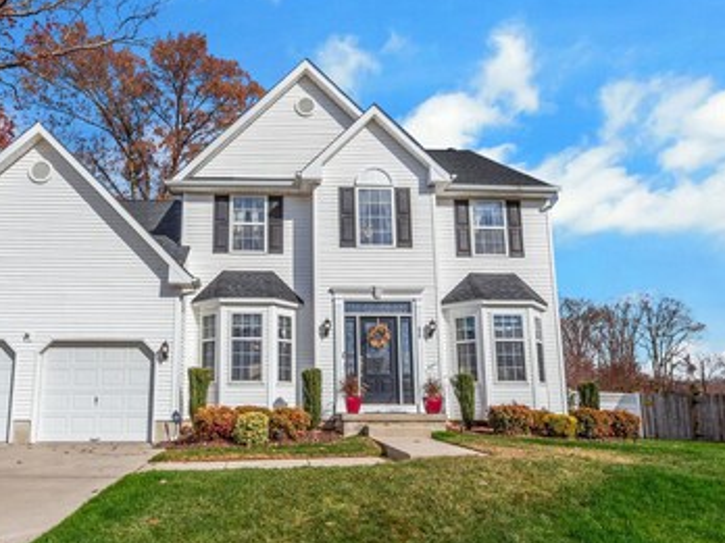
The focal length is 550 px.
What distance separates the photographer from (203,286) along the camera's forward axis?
45.8 feet

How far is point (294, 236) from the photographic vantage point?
15.0 meters

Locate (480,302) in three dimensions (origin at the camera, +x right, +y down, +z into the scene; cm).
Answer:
(288, 87, 1438)

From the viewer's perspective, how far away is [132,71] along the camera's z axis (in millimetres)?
24490

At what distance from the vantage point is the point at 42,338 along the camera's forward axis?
37.7 ft

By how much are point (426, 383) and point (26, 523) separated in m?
10.1

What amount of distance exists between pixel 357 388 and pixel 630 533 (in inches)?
349

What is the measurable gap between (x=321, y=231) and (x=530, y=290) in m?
5.71

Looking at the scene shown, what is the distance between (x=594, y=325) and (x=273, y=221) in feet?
89.4

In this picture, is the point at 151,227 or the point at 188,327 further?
the point at 151,227

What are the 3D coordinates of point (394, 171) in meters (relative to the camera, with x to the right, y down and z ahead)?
(0.75, -2.59, 15.24)

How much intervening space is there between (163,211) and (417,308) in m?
8.31

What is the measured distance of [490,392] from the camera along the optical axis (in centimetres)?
1397

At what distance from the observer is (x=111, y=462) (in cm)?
837

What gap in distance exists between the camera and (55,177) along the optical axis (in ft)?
41.0

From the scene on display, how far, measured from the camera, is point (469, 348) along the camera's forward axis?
14.5 metres

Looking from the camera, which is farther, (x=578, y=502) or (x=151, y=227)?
(x=151, y=227)

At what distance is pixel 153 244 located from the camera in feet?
40.0

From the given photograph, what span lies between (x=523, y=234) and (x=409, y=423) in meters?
6.58

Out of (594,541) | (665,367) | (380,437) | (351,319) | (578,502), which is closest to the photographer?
(594,541)

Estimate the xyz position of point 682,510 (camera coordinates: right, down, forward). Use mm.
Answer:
(2870, 2208, 5196)

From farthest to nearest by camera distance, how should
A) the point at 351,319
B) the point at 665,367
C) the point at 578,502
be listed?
the point at 665,367, the point at 351,319, the point at 578,502
